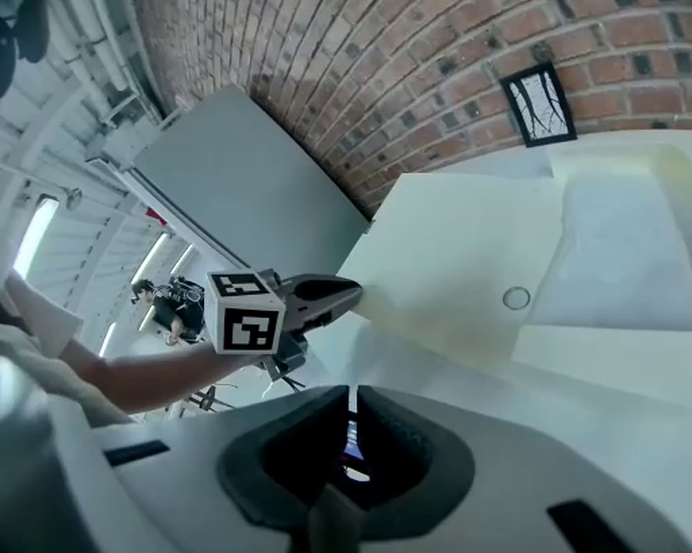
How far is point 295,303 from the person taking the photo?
0.809 feet

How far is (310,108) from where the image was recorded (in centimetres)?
63.6

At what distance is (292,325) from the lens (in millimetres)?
221

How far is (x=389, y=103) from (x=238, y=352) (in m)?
0.658

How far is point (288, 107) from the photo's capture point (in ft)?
2.233

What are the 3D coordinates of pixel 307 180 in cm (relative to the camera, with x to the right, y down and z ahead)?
(-15.7, -38.9, 79.1)

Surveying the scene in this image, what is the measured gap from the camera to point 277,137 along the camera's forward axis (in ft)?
2.348

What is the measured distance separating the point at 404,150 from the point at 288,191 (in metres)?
0.449

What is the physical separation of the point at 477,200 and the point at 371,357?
0.314m

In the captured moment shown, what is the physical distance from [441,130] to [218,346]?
25.36 inches

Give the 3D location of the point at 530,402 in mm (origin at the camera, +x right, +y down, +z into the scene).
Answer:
(159, 108, 120)

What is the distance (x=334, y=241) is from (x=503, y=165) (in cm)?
65.9

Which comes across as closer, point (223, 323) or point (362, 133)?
point (223, 323)

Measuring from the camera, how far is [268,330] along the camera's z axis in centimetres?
19.8

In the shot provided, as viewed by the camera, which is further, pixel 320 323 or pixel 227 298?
pixel 320 323

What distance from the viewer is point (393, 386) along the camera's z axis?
232 mm

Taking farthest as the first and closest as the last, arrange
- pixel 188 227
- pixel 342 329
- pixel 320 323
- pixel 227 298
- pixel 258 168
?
pixel 258 168 → pixel 188 227 → pixel 342 329 → pixel 320 323 → pixel 227 298

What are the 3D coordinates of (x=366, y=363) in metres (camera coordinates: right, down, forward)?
(0.031, 0.129, 0.288)

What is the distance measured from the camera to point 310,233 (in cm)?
81.8

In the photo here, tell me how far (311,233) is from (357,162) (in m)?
0.333

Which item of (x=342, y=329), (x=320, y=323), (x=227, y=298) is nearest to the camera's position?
(x=227, y=298)

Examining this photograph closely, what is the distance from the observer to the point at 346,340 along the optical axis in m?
0.354

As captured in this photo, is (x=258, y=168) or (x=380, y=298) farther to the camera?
(x=258, y=168)
